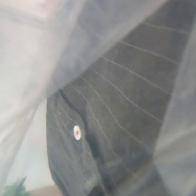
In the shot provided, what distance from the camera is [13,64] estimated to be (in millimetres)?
638

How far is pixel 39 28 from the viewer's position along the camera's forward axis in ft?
2.250

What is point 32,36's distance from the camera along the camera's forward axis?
67.3cm

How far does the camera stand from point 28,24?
674 millimetres

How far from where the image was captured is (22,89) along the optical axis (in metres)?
0.637

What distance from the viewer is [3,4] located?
62.8 cm
